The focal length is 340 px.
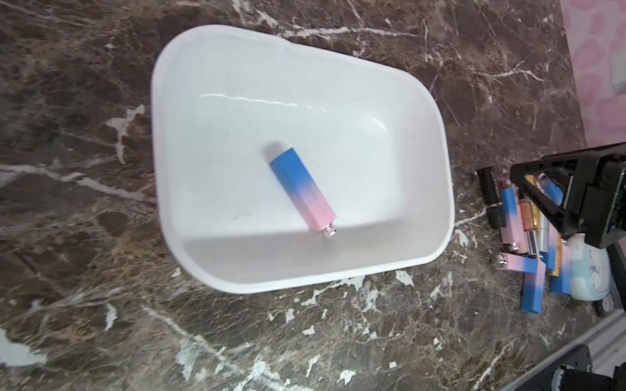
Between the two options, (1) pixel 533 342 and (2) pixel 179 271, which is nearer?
(2) pixel 179 271

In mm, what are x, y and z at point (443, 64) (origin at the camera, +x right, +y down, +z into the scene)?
(173, -161, 435)

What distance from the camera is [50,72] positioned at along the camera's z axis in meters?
0.25

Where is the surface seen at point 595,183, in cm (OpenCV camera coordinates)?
(22.5, -0.9, 23.8)

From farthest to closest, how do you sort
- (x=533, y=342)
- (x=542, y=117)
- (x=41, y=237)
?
(x=542, y=117) > (x=533, y=342) > (x=41, y=237)

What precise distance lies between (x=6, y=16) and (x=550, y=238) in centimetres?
60.2

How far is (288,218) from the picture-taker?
30.2 cm

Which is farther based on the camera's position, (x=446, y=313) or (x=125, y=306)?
(x=446, y=313)

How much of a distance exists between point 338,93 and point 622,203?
253mm

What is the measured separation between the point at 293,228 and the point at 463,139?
0.882ft

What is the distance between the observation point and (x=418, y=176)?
339 mm

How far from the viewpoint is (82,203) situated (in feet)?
0.81

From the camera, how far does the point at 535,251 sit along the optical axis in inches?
16.87

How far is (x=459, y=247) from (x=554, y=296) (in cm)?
22.3

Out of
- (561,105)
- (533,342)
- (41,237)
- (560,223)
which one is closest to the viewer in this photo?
(41,237)

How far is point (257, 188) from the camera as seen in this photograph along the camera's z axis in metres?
0.29

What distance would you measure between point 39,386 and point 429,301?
0.32 metres

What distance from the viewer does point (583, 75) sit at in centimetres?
64.9

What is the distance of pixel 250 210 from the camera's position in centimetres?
29.0

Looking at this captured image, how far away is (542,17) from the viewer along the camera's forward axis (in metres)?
0.58

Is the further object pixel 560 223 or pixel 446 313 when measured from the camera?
pixel 446 313

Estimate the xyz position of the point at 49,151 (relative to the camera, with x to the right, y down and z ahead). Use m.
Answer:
(-0.166, -0.025, 0.245)

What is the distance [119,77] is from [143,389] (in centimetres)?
20.6
